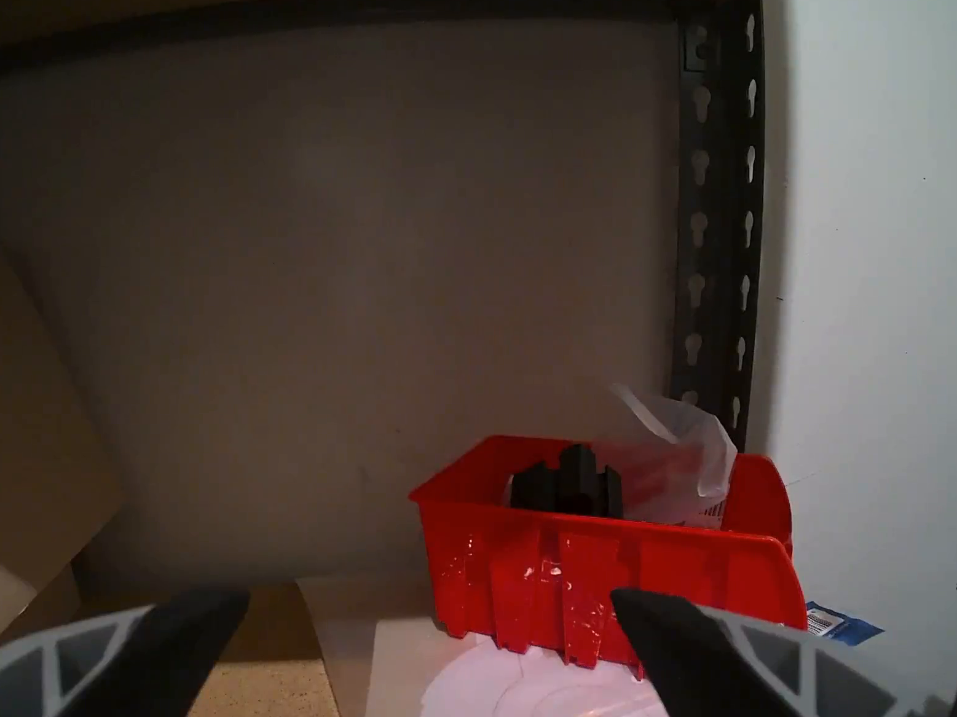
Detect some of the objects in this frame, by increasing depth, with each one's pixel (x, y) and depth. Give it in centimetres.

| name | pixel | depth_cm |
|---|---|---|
| black plastic part | [578, 483] | 23.7 |
| black plastic part | [610, 505] | 24.4 |
| red plastic bin | [520, 579] | 25.2 |
| black plastic part | [533, 488] | 25.6 |
| clear plastic bag | [674, 461] | 25.8 |
| blue packet | [823, 621] | 26.1 |

